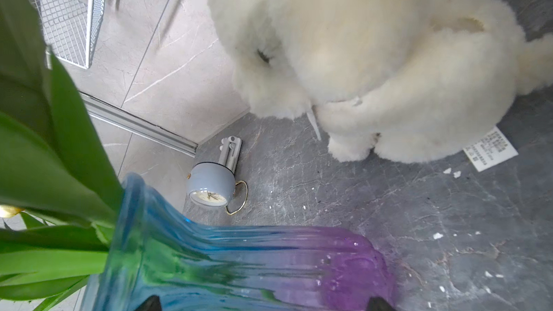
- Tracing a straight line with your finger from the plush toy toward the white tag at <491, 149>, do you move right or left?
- Right
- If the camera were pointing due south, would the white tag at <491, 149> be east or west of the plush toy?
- West
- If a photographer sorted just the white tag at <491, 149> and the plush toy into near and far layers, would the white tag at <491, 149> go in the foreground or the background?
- The background
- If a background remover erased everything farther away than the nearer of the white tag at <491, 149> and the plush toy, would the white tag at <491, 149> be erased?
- Yes
